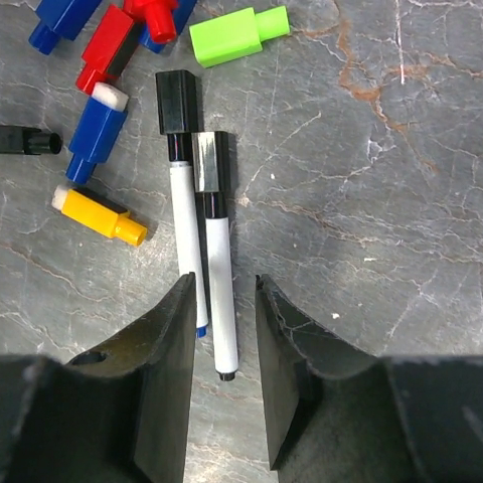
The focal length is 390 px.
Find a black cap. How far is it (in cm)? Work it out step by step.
Position in the image: (177, 103)
Edge pixels: (175, 70), (180, 131)
Apparent size = √((180 - 175)² + (131 - 70)²) = 61 px
Physical size ≈ 2.2 cm
Depth = focal length · physical size / apparent size = 390 · 2.2 / 61 = 14.1 cm
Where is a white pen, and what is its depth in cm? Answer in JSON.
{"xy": [208, 145], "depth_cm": 14.5}
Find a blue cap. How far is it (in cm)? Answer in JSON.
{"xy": [43, 39], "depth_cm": 15.4}
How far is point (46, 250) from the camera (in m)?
0.18
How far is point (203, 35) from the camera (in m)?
0.14
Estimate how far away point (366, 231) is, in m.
0.15
